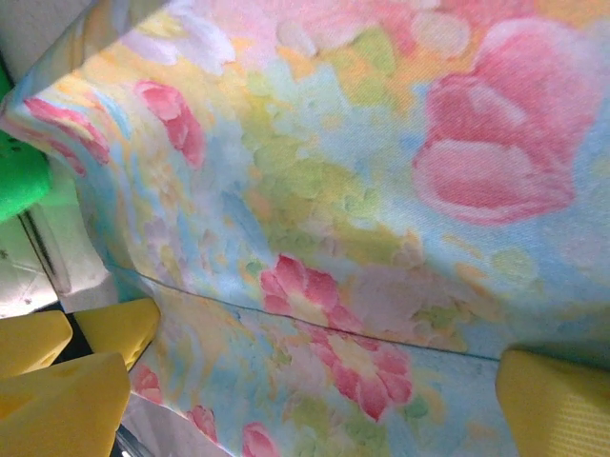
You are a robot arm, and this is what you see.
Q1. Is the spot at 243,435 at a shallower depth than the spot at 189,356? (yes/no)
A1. Yes

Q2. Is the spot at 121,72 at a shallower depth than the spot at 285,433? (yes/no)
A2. Yes

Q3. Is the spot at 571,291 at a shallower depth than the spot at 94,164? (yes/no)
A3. Yes

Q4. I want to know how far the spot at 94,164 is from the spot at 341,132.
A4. 6.9 inches

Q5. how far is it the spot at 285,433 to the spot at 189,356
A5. 3.8 inches

